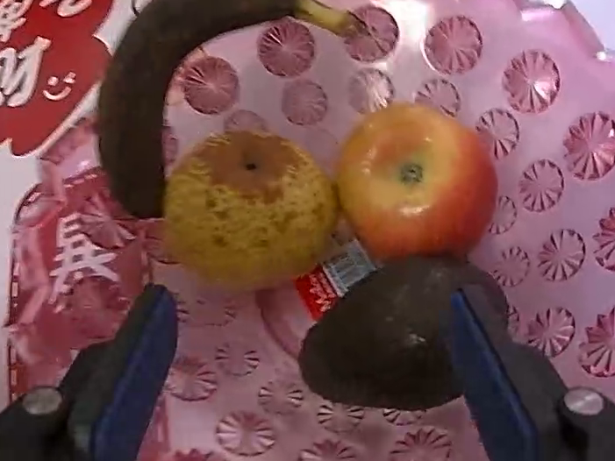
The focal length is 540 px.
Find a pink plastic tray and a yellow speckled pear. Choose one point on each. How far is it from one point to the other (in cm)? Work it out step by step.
Pink plastic tray: at (573, 148), depth ≈ 21.5 cm
Yellow speckled pear: at (253, 209), depth ≈ 19.8 cm
Difference in the image plane ≈ 13.8 cm
Depth difference = 21.5 - 19.8 = 1.7 cm
Distance = √(difference in the image plane² + depth difference²) = √(13.8² + 1.7²) = 13.9 cm
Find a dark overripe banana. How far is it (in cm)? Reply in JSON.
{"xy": [134, 95], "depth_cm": 22.3}
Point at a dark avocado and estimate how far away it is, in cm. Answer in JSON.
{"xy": [380, 332], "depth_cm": 17.5}
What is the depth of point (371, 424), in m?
0.19
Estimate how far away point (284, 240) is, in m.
0.20
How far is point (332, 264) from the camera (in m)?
0.24
